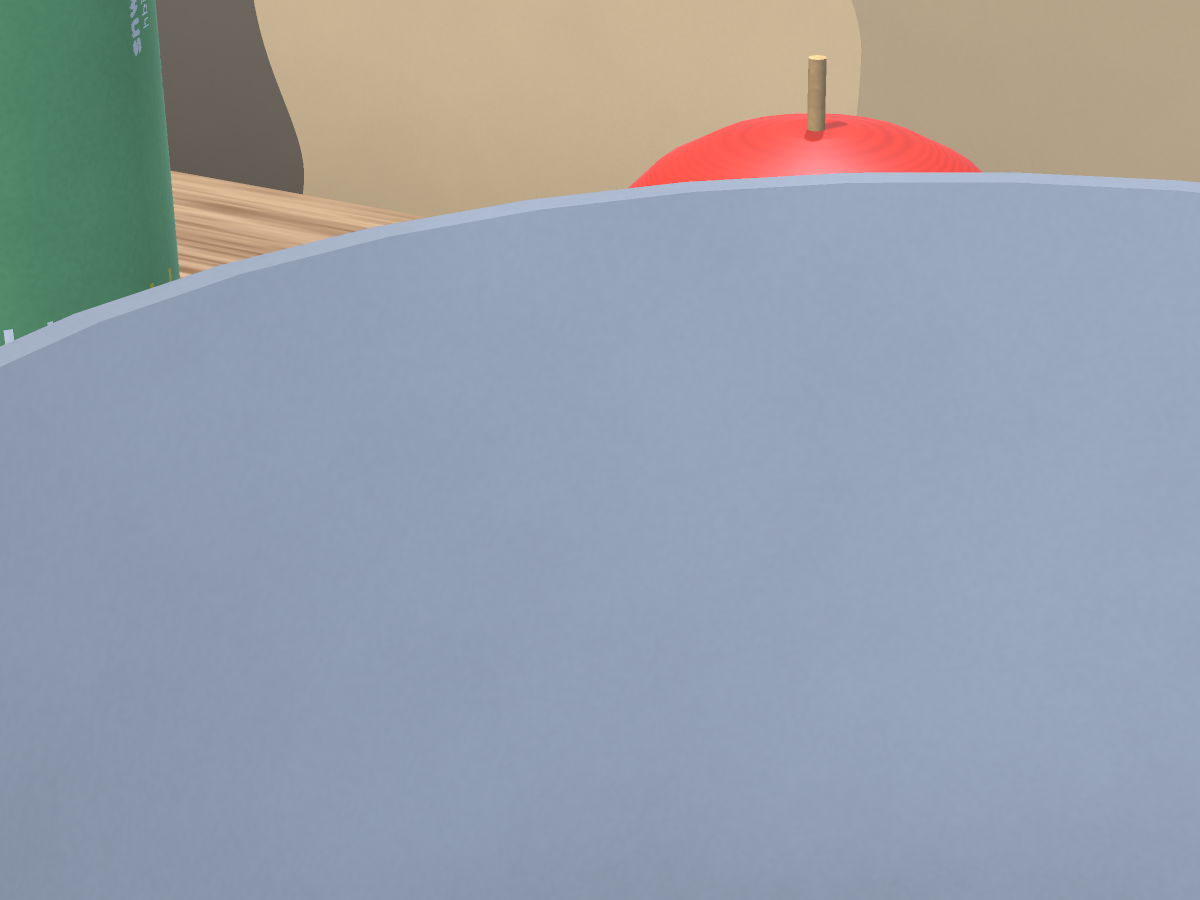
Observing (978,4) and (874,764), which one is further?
(978,4)

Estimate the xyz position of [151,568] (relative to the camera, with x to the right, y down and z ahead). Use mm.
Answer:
(-37, 10, 200)

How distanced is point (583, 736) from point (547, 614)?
1.4 cm

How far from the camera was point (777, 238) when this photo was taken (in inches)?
8.69

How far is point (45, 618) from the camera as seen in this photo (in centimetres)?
19.1

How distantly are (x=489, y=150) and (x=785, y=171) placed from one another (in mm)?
178

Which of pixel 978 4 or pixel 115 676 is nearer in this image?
pixel 115 676

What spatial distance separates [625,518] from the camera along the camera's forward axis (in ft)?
0.75

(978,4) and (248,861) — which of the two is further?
(978,4)

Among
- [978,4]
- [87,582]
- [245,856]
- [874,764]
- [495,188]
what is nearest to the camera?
[87,582]

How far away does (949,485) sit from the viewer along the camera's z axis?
0.756 feet

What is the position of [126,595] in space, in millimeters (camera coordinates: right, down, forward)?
(-38, 12, 199)

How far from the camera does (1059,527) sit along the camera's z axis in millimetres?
231

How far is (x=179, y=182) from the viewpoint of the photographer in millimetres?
540

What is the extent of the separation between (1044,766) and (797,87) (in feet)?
0.79

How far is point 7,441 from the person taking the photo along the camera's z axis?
0.604 ft

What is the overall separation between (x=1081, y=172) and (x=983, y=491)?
0.22 metres

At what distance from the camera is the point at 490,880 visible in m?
0.24

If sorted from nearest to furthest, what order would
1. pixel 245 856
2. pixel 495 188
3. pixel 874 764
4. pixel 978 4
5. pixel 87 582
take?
1. pixel 87 582
2. pixel 245 856
3. pixel 874 764
4. pixel 978 4
5. pixel 495 188

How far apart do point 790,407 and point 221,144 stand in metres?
0.33

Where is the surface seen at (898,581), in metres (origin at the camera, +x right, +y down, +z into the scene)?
(0.028, 0.013, 0.234)

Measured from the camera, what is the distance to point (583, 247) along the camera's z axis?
0.22 metres
